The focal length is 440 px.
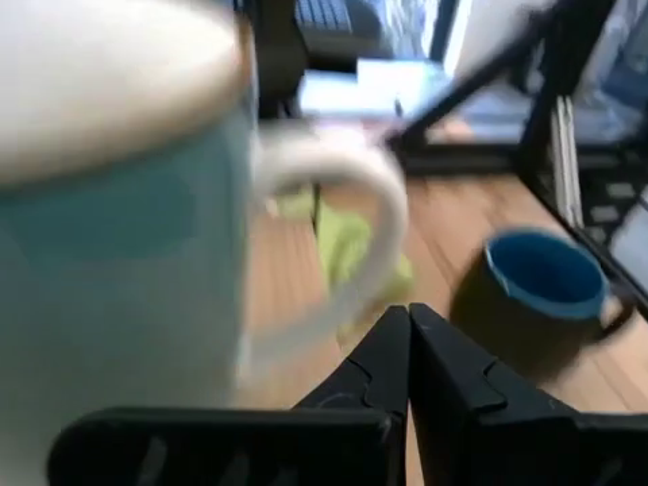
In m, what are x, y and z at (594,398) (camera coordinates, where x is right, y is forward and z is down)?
(0.219, 0.330, 0.126)

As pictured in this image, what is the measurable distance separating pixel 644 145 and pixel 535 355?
0.547 metres

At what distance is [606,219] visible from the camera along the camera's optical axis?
26.02 inches

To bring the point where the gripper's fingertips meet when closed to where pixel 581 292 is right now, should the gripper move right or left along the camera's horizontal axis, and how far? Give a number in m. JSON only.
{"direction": "right", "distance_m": 0.159}

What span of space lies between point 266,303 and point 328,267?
164 mm

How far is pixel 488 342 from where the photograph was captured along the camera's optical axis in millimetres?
290

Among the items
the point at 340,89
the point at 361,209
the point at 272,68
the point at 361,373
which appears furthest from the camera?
the point at 340,89

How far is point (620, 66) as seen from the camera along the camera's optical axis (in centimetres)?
262.8

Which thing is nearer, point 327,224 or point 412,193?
point 327,224

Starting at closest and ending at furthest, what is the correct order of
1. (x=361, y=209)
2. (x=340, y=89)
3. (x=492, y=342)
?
(x=492, y=342) → (x=361, y=209) → (x=340, y=89)

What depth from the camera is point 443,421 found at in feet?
0.230

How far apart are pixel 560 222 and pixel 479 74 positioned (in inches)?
8.17

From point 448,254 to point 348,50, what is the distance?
1.514 feet

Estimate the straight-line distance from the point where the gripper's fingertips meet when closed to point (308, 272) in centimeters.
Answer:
10.4

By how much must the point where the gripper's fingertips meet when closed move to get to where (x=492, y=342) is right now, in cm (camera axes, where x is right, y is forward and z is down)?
(9.4, 18.0, 4.8)

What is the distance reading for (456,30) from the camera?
302.4cm

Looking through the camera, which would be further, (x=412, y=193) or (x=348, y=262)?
(x=412, y=193)

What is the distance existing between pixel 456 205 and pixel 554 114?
0.171m

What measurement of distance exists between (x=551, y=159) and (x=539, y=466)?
594 millimetres

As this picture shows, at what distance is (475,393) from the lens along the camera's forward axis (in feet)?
0.197

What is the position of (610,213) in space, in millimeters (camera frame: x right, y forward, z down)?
(460, 656, -47)

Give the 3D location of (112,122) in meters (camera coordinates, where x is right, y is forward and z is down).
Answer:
(-0.030, 0.065, -0.017)

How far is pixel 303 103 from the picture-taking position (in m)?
0.693

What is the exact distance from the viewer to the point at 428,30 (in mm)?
3087

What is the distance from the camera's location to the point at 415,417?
0.090m

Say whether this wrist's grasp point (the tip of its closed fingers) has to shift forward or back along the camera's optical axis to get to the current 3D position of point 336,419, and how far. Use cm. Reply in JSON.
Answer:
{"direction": "back", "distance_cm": 7.4}
